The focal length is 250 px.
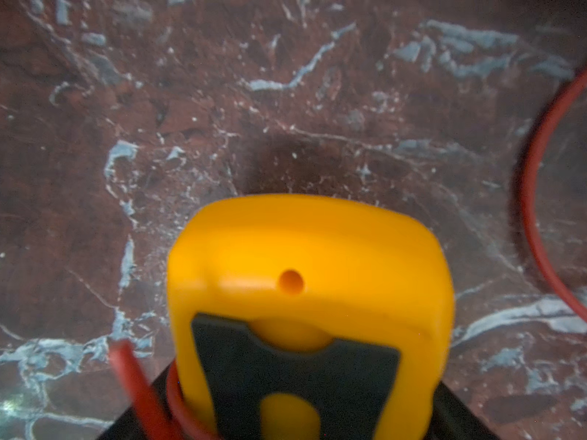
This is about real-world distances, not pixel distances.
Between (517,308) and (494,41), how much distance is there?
0.089 meters

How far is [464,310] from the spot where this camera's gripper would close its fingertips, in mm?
68

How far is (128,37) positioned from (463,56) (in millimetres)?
106

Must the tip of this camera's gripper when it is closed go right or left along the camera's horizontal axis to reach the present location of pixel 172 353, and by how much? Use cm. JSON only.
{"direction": "left", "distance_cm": 5.4}

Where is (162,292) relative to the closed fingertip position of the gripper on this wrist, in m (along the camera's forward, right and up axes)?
(0.007, -0.055, 0.021)

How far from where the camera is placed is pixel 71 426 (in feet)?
0.412

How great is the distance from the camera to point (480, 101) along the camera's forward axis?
7.8cm

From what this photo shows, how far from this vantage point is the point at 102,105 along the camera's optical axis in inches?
3.36

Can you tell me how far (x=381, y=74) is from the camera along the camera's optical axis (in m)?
0.078

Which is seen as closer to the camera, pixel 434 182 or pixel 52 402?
pixel 434 182

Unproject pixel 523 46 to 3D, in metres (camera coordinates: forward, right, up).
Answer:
(0.074, 0.070, 0.049)

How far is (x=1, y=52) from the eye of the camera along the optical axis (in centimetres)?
8.3

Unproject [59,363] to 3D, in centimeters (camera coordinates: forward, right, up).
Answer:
(11.6, -10.9, -6.2)

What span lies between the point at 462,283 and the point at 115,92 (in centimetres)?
14.0

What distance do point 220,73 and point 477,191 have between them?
3.72 inches

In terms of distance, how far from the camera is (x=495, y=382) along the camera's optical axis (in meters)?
0.104

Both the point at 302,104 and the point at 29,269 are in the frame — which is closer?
the point at 302,104

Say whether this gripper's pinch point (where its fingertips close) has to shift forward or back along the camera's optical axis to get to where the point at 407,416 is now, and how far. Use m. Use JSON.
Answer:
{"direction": "back", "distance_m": 0.039}

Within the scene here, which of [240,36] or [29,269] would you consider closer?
[240,36]

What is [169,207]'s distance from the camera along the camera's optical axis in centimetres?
9.3

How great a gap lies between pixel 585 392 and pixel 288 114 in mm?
159

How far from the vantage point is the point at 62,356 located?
0.115 m

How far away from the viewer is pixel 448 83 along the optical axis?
77mm

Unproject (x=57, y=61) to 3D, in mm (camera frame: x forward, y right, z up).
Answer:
(83, -79, 50)

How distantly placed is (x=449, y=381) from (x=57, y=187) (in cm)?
17.3
